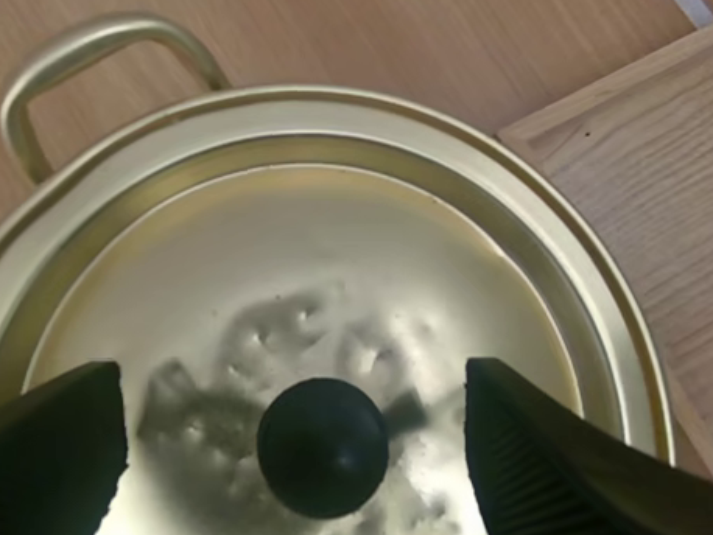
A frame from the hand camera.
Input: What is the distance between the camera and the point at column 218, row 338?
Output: 140 mm
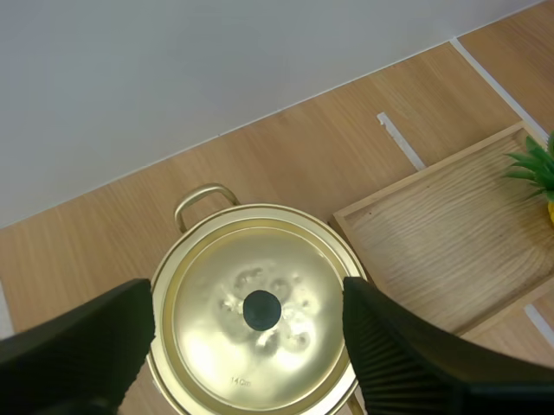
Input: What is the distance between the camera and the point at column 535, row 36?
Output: 471 mm
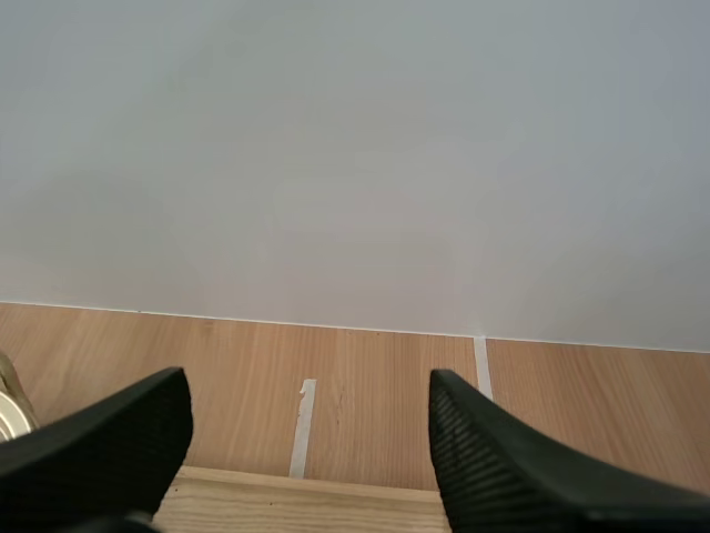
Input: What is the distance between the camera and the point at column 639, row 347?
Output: 428 mm
